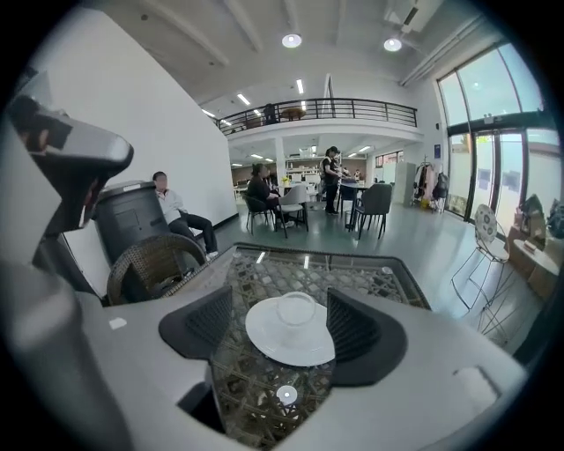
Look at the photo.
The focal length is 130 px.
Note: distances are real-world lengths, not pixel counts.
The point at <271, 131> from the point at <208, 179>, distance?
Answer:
I'd say 273cm.
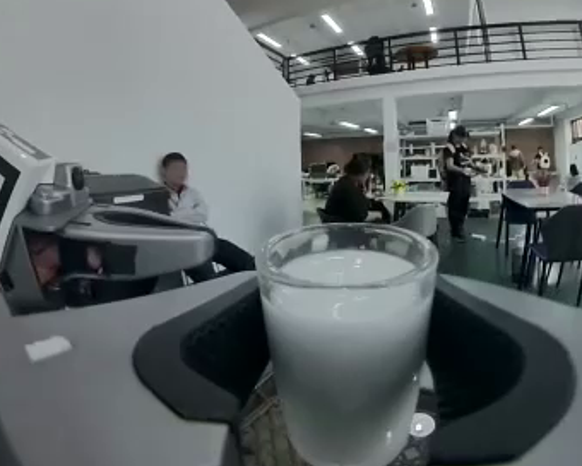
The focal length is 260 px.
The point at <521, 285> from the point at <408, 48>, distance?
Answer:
I'd say 417cm.
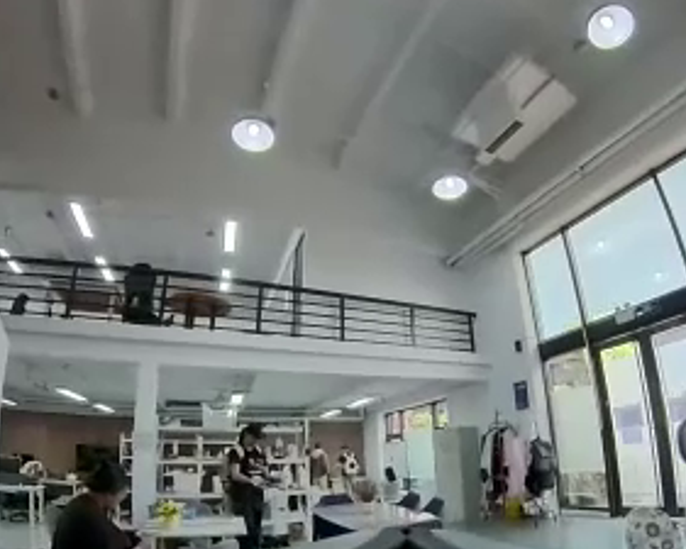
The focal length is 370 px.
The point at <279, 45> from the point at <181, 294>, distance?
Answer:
I'd say 320cm.
